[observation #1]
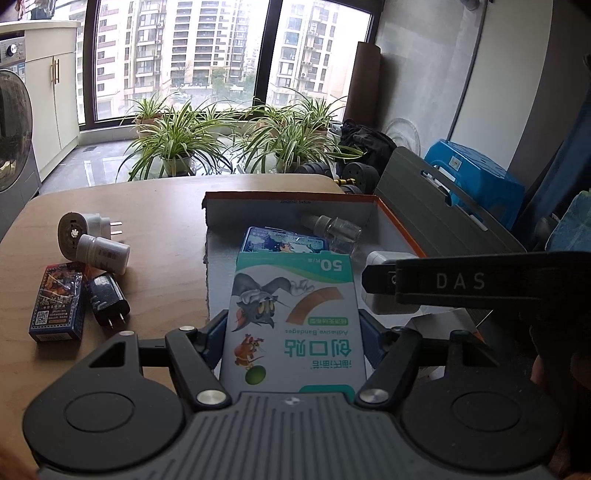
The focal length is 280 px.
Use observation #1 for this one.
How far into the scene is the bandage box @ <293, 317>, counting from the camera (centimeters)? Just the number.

13.0

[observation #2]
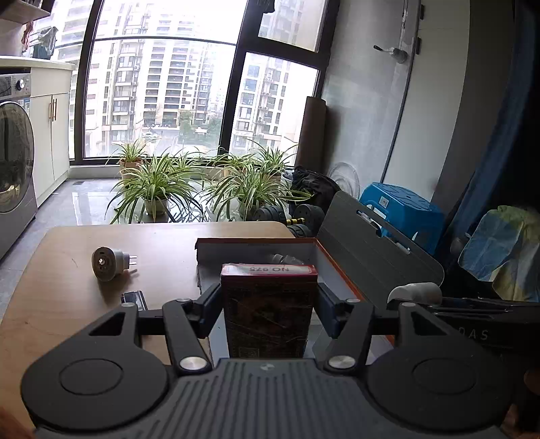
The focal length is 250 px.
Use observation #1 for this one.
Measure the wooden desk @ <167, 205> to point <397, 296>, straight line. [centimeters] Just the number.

33.7

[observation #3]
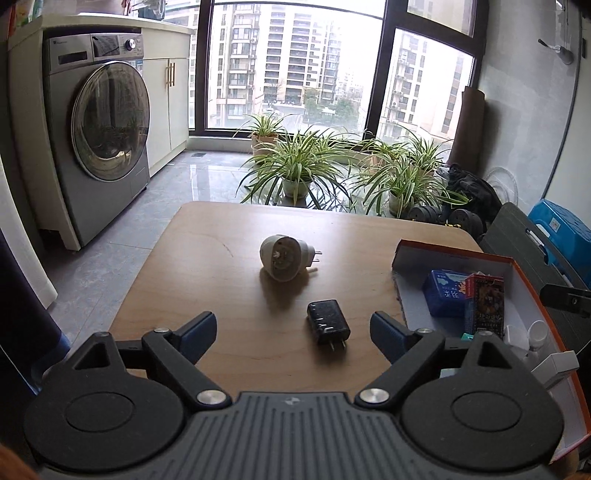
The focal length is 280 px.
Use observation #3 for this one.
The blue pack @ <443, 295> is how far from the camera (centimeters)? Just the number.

29.4

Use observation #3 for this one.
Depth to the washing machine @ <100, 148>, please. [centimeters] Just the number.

77.9

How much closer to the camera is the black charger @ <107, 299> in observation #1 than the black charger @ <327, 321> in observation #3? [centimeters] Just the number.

7.3

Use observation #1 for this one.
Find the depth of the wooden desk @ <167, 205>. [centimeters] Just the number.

34.9

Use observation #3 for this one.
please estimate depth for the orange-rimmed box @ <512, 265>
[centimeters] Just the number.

35.0

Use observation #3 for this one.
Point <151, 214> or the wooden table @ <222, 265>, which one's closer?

wooden table @ <222, 265>

